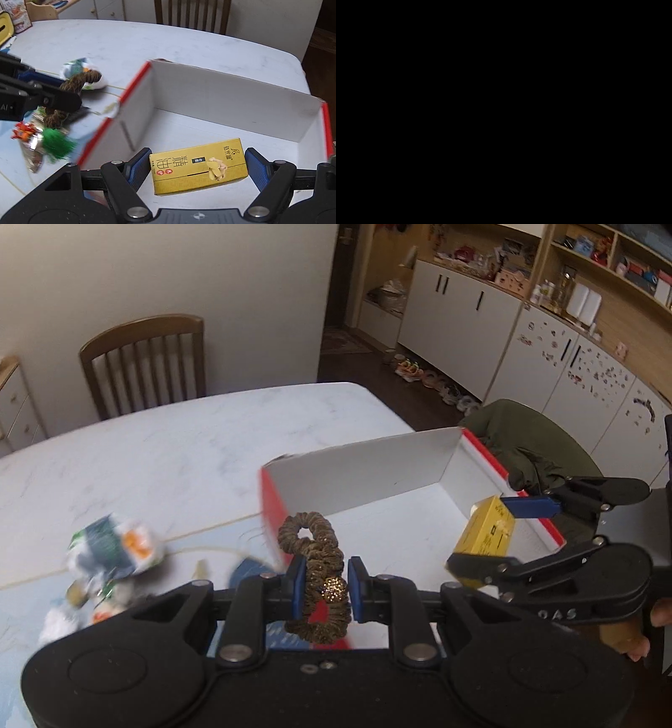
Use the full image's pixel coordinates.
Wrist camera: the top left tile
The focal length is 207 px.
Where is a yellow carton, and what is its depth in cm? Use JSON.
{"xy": [199, 171], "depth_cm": 12.7}
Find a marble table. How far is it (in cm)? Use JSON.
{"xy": [104, 43], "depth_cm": 54.8}
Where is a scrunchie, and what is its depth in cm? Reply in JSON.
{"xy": [71, 89], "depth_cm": 15.9}
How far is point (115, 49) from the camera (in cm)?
52.2
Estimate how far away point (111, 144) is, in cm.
24.2
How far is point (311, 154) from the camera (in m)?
0.264
